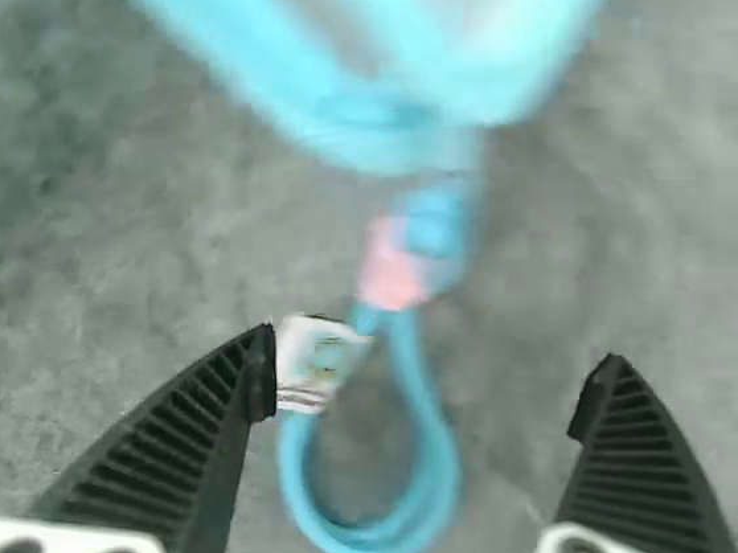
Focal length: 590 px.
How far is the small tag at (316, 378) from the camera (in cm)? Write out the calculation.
Real size ≈ 2.7 cm
Edges: (311, 413), (327, 320)
Size in pixels = sqrt((327 - 311)^2 + (413 - 320)^2) = 94 px
Depth = focal length * real size / size in pixels = 590 * 2.7 / 94 = 16.9 cm
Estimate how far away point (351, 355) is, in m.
0.17
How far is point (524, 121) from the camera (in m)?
0.18
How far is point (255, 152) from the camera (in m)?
0.17
